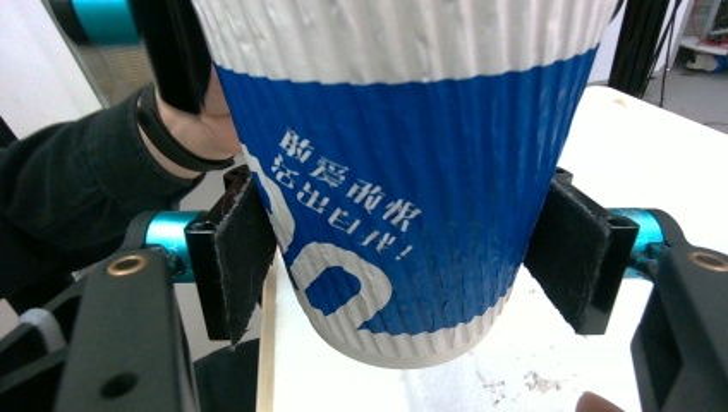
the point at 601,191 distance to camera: 0.392 m
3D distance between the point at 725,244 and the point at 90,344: 0.428 m
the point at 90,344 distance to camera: 0.051 m
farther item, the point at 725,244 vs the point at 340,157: the point at 725,244
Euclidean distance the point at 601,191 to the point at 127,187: 0.436 m
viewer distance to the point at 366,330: 0.102 m
